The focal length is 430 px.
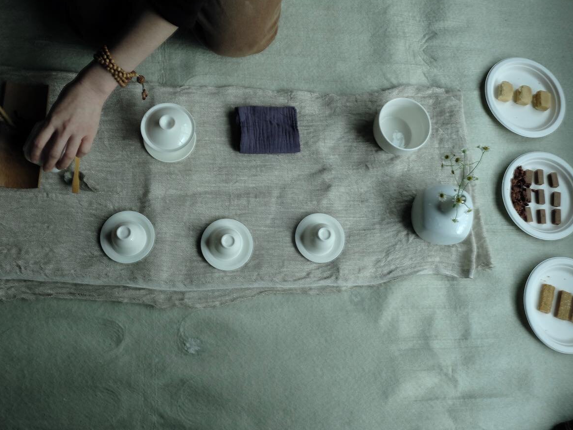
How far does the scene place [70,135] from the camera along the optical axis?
72cm

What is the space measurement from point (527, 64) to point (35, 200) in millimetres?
1240

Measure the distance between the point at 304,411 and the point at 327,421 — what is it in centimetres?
5

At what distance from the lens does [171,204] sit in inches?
35.2

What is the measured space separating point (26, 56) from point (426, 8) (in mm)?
1012

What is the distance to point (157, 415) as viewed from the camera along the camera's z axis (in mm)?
858

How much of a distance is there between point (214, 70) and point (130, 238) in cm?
45

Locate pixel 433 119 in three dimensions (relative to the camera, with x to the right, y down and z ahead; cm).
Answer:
(36, -23, 105)

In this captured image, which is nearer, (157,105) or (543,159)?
(157,105)

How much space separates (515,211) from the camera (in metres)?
1.03

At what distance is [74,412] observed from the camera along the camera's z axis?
0.84 meters

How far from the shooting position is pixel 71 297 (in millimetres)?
864

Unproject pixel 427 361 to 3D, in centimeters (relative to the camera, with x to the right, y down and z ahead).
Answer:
(31, 32, 95)

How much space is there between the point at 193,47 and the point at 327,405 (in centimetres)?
87

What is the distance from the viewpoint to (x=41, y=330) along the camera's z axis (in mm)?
858

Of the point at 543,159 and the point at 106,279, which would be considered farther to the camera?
the point at 543,159

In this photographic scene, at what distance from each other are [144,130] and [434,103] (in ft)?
2.27

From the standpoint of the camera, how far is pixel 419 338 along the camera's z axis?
0.96 m

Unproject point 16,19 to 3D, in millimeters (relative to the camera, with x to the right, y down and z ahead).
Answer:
(-627, -454, 982)

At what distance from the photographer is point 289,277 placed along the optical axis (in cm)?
90
